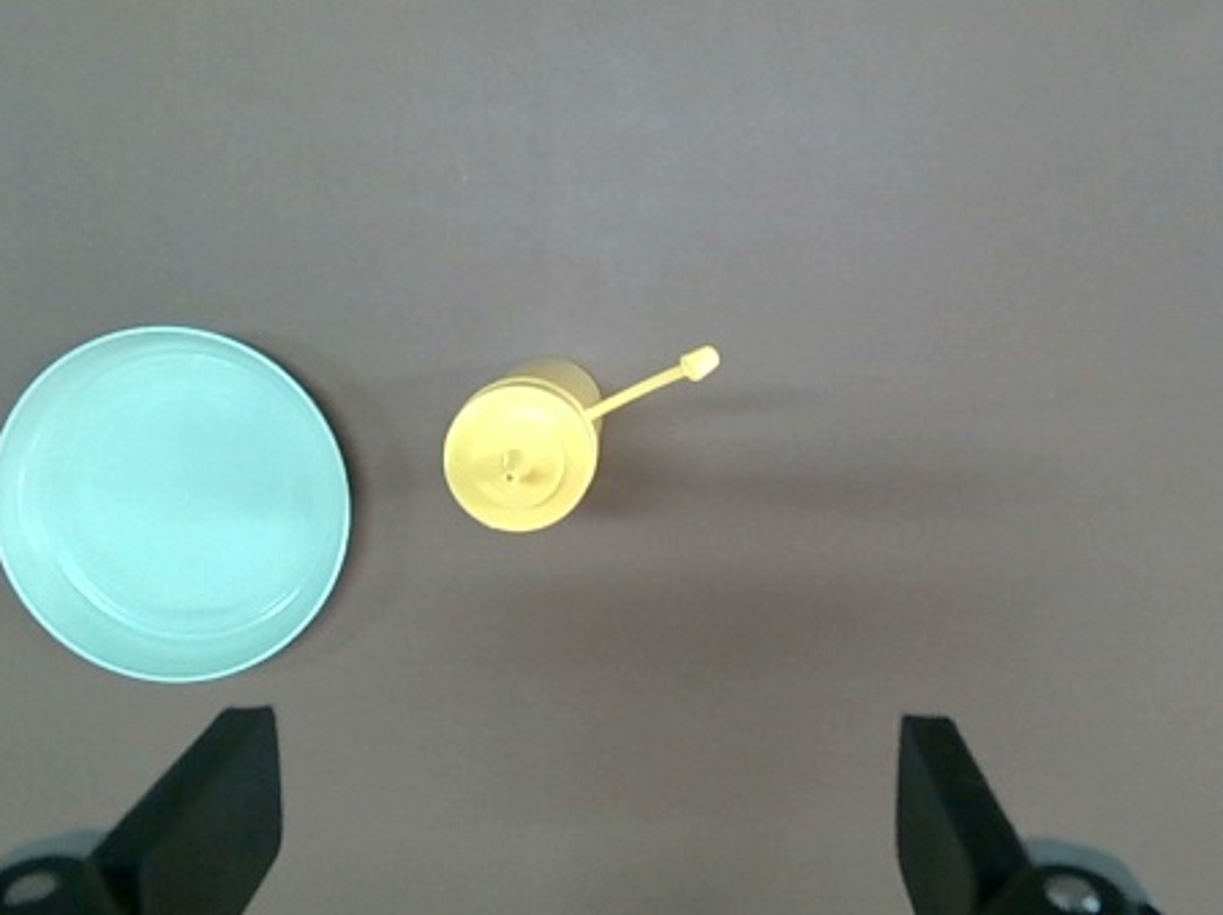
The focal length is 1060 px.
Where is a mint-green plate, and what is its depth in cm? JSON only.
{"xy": [167, 475], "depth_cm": 59.3}
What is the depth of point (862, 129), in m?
0.59
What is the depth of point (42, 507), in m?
0.59
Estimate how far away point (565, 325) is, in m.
0.59
